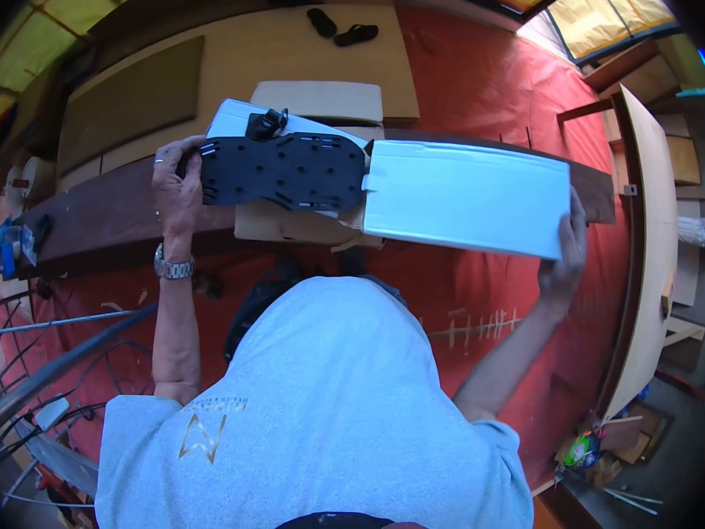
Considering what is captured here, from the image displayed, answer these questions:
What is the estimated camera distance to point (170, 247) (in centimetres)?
29.7

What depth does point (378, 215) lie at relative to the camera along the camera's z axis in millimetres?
406

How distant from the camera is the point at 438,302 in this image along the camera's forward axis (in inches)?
61.53

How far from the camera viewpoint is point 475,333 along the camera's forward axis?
5.324 ft

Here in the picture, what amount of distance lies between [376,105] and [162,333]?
0.56 m

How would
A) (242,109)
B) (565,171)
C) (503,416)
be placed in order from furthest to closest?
(503,416) → (242,109) → (565,171)

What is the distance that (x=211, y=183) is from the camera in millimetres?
354

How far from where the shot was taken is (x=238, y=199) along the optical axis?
14.88 inches

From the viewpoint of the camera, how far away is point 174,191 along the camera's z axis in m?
0.28

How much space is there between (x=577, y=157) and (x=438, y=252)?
1.60 m

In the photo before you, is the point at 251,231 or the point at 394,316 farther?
the point at 251,231

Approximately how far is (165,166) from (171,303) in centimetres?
18.9

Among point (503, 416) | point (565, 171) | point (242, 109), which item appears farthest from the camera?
point (503, 416)

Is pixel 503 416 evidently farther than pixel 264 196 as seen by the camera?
Yes

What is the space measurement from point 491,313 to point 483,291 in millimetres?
185

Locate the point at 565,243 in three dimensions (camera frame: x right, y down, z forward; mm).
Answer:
(297, -30, 289)

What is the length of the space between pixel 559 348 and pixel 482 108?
1950 millimetres

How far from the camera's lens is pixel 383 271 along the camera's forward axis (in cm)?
145.8

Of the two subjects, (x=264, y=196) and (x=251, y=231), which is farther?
(x=251, y=231)

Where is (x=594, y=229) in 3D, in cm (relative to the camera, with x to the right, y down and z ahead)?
(212.7, -32.0, 164.3)

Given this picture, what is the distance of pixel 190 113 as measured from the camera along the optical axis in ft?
3.40

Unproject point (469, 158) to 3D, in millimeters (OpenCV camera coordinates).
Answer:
(172, -155, 349)

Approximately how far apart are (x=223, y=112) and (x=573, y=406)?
3586 millimetres
